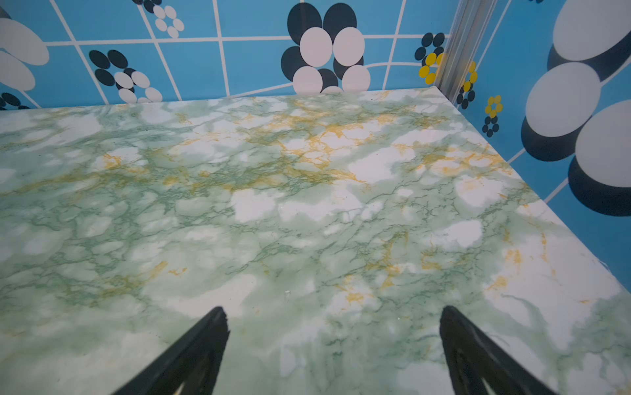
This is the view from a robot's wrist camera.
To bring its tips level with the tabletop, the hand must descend 7.3 cm.
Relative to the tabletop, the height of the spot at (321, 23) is 8.5 cm.
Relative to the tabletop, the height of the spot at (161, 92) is 0.0 cm.
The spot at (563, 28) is 11.3 cm above the tabletop.
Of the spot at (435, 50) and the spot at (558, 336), the spot at (558, 336) is lower.
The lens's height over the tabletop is 17.7 cm.
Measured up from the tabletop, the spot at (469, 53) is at 4.9 cm.
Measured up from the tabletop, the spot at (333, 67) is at 2.3 cm.
